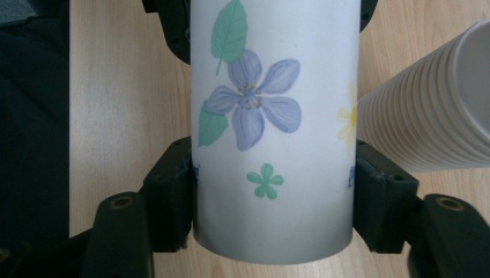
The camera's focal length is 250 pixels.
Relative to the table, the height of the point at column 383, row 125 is 0.047 m.
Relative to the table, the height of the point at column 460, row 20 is 0.000 m.
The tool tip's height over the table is 0.087 m.
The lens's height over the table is 0.197 m.
